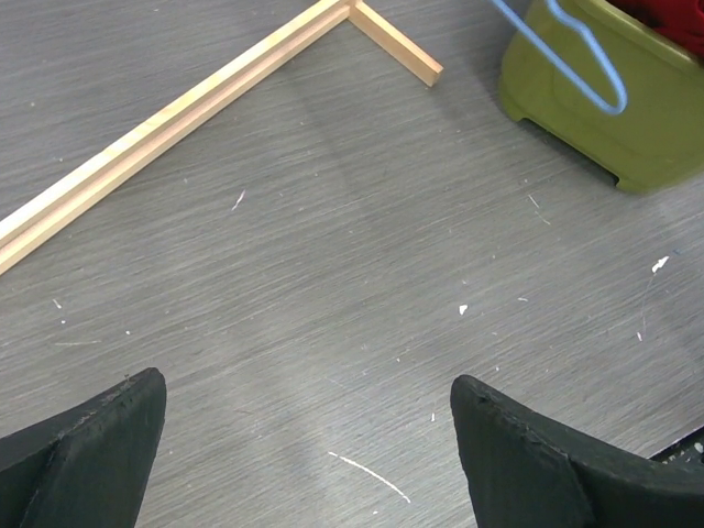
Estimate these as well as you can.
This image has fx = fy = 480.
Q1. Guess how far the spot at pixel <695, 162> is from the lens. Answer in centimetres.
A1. 42.5 centimetres.

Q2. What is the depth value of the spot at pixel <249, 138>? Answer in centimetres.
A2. 45.8 centimetres.

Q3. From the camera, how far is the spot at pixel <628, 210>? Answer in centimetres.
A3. 52.0 centimetres.

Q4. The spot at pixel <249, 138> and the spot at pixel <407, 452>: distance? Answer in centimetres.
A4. 32.5 centimetres.

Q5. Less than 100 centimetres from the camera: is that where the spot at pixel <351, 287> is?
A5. Yes.

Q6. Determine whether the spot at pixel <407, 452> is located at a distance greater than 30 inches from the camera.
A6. No.

